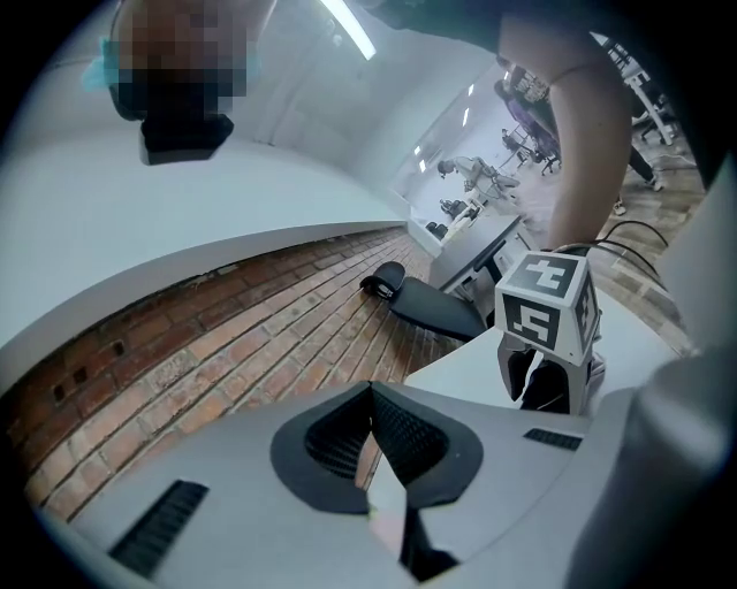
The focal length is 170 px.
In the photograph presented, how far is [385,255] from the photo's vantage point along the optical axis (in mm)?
1350

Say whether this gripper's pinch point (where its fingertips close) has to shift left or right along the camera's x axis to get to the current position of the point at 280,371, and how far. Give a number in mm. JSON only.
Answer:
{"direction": "left", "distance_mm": 222}

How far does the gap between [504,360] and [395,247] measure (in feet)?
5.25

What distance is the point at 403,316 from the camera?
1.954 ft

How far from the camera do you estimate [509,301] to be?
128mm

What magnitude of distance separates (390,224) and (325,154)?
1.74m

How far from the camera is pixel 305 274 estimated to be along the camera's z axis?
66.3cm

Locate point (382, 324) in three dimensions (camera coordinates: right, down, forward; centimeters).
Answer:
(6.5, 12.8, 74.7)

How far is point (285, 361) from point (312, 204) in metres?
0.78

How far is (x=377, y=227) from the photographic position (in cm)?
153.7

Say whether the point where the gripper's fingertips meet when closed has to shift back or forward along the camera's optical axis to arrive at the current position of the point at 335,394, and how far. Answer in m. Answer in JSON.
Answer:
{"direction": "back", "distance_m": 0.024}

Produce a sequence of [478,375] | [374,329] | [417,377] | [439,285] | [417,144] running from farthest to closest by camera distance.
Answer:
[417,144] → [439,285] → [374,329] → [417,377] → [478,375]

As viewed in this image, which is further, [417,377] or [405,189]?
[405,189]

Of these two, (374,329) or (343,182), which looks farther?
(343,182)

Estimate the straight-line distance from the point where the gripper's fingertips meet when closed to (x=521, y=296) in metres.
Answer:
0.13

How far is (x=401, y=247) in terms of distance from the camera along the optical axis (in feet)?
6.04

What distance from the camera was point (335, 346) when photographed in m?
0.53

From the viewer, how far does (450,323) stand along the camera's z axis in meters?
0.63

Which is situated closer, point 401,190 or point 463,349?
point 463,349

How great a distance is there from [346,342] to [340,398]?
0.50 meters

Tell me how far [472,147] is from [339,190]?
4772 mm

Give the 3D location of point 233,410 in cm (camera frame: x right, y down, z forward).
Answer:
(-27.2, 23.2, 26.0)

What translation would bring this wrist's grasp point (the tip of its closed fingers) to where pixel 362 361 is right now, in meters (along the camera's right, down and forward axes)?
(-0.027, 0.165, 0.440)

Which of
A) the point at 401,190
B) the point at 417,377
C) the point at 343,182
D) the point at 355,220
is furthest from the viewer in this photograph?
the point at 401,190

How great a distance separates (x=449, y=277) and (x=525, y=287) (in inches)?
43.25

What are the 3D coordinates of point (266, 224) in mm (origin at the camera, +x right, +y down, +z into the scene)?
(-325, -229, 489)

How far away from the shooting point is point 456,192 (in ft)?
12.79
